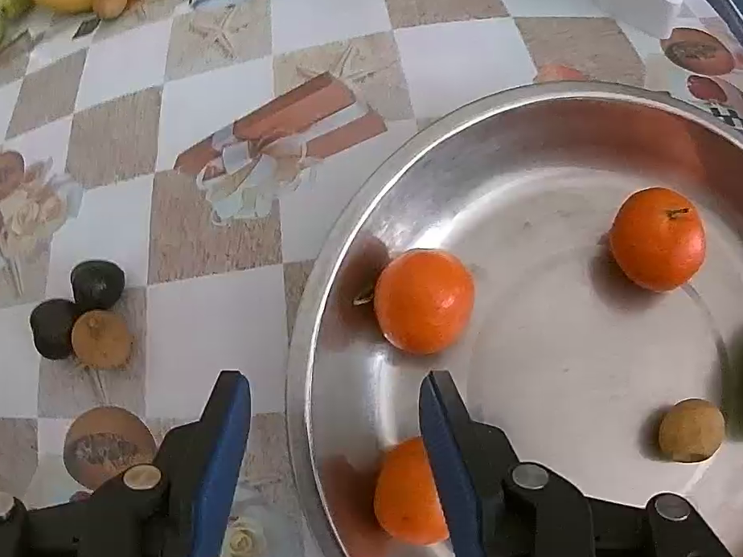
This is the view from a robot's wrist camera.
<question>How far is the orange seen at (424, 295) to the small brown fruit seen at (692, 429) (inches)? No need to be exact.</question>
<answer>4 in</answer>
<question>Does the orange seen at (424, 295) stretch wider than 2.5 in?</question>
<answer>No</answer>
